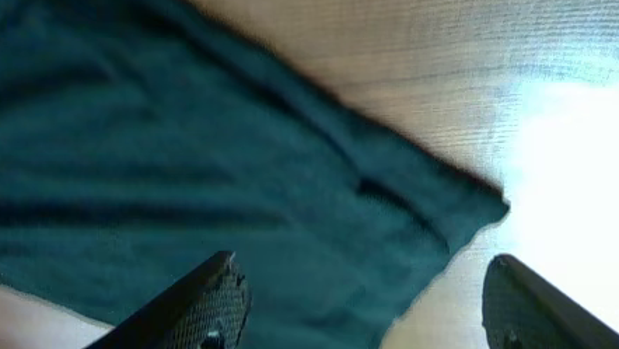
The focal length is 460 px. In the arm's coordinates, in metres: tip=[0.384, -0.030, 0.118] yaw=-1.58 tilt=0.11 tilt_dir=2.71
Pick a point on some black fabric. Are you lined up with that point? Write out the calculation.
Black fabric: pixel (133, 150)
Going straight down, the gripper lands at: (376, 43)
Offset right in the image: about -0.129 m
Offset up in the image: about -0.065 m
Image right, in the arm's axes = (cos(yaw), sin(yaw)) = (cos(-1.58), sin(-1.58)) = (-0.009, -1.000)
Image up, in the arm's axes = (-sin(yaw), cos(yaw)) = (1.000, -0.009)
Move = offset right * image right + offset up * image up = -0.129 * (-0.009, -1.000) + (-0.065) * (1.000, -0.009) = (-0.064, 0.130) m
Goal = tip + move = (0.384, -0.030) + (-0.064, 0.130) = (0.320, 0.100) m
Length of the move = sqrt((-0.064)^2 + 0.130^2) = 0.145 m
Lined up (within 0.02 m)? 0.145 >= 0.02, so no
